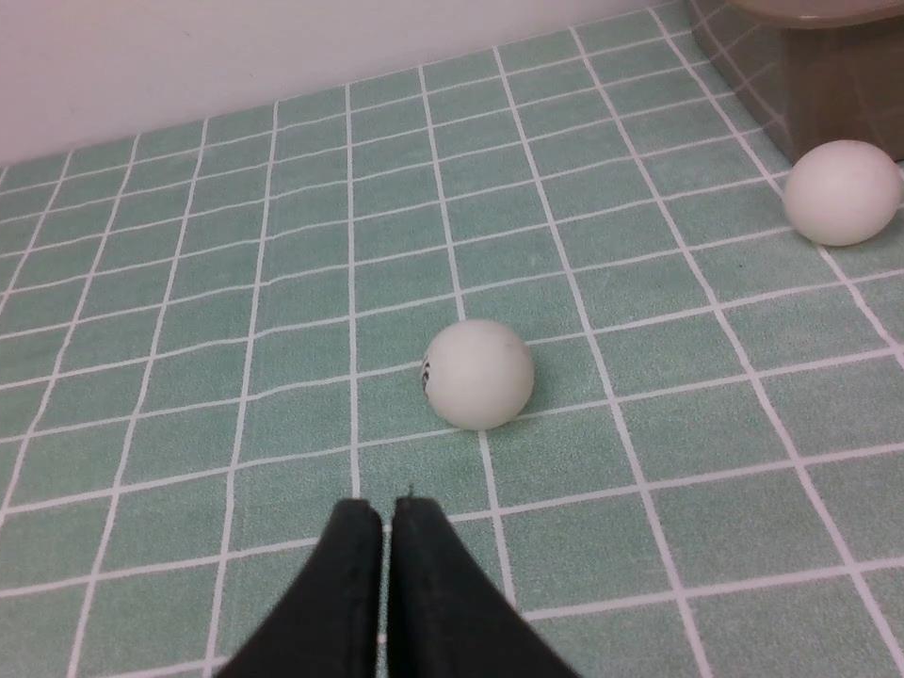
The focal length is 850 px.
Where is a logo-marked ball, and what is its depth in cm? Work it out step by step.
Pixel: (476, 374)
Opposite edges: (421, 374), (534, 374)
Size in pixels = 534 - 421 = 113 px
Real size ≈ 4.0 cm
Depth = focal length × real size / size in pixels = 850 × 4.0 / 113 = 30.1 cm
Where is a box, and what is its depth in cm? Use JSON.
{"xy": [842, 103], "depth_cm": 32.9}
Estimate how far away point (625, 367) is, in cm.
31.3
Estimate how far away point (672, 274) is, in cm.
34.3
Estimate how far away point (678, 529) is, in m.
0.261
